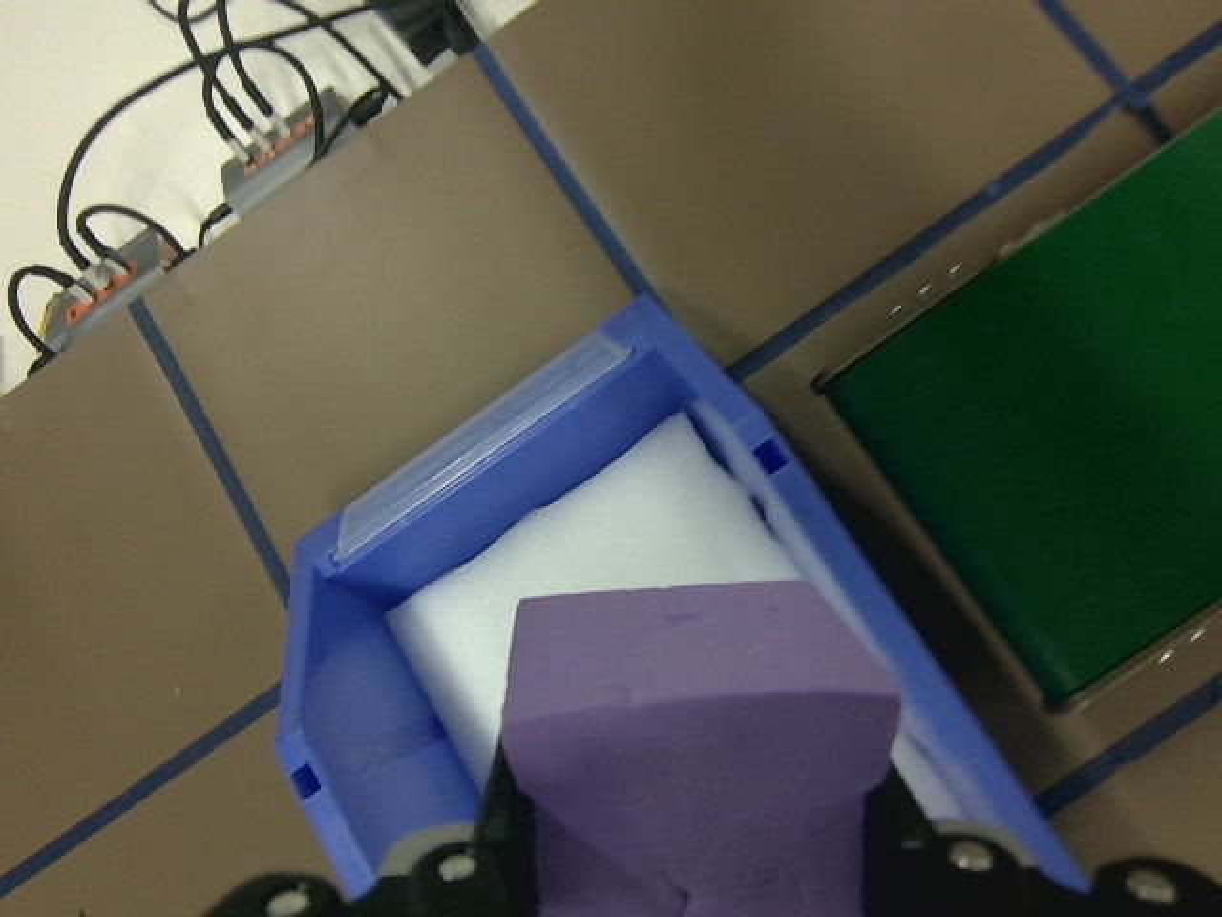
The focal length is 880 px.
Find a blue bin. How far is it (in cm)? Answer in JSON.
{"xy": [375, 772], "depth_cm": 33.4}
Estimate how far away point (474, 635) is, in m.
0.407
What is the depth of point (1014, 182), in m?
0.428
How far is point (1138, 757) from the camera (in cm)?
38.3
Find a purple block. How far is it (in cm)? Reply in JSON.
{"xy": [697, 734], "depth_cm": 13.2}
